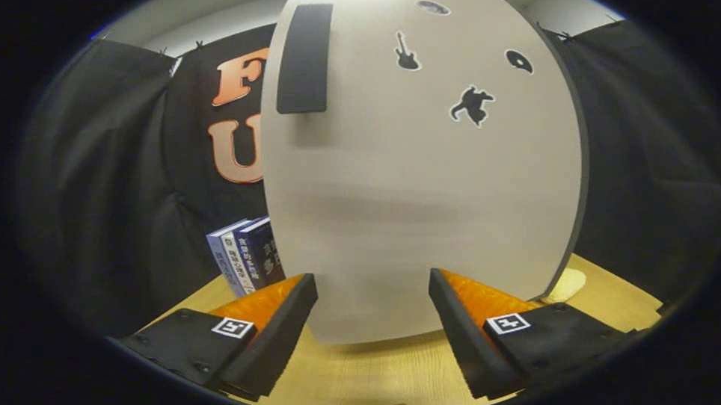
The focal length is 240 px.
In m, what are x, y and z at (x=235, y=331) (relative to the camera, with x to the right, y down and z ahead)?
(-0.049, 0.058, 0.074)

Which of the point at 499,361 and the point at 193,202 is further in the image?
the point at 193,202

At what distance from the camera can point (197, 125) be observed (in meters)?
0.781

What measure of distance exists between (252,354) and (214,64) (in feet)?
3.672

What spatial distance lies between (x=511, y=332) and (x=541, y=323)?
15 mm

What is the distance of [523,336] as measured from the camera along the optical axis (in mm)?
61

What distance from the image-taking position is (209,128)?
78.3cm

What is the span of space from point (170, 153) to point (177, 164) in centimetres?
7.6

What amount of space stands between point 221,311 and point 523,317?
136 mm

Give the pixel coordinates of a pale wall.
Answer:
(561, 4)

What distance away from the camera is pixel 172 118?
0.762 meters

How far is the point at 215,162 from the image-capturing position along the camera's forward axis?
2.666ft

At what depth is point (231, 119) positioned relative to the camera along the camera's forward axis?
0.767 meters

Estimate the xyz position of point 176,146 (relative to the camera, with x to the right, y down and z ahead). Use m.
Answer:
(-0.770, -0.254, 0.785)

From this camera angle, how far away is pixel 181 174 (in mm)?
807

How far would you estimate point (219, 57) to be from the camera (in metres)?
0.710

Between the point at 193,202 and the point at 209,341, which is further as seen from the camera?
the point at 193,202
